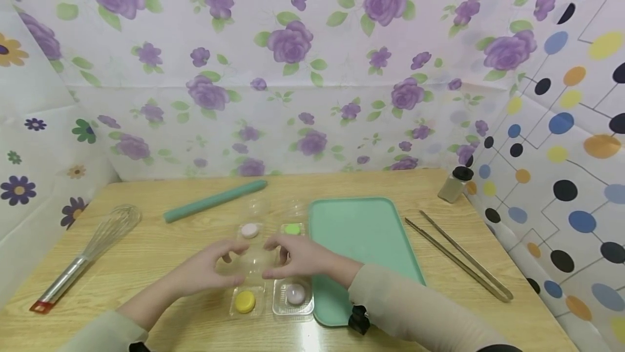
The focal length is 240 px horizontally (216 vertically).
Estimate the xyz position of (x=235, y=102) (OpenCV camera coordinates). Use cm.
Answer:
(-18.1, -18.8, 54.8)

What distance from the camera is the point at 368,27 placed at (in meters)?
0.462

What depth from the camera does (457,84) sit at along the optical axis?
0.575 meters

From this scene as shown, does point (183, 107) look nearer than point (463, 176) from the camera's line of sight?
Yes

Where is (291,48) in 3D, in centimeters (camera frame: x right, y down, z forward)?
(-4.5, -28.5, 47.8)

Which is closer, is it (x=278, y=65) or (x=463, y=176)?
(x=278, y=65)

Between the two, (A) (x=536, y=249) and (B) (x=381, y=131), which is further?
(B) (x=381, y=131)

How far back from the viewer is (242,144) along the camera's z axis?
24.70 inches

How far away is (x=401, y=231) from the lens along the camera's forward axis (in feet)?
1.825

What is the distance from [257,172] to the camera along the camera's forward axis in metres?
0.695

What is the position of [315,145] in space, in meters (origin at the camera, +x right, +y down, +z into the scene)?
(0.003, -0.094, 0.652)

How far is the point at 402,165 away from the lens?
2.414ft

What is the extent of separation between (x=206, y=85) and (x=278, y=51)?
0.574 feet

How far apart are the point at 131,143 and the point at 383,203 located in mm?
653

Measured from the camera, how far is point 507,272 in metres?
0.499

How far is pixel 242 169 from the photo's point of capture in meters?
0.687

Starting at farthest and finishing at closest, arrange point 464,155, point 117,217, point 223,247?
1. point 464,155
2. point 117,217
3. point 223,247

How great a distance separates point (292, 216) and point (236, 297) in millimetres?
222

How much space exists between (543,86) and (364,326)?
0.576 metres

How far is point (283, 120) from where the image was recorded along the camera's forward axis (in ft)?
1.952

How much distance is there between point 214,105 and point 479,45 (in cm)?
59.6

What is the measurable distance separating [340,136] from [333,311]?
444 millimetres

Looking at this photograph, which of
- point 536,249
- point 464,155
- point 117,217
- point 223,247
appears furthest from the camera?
point 464,155
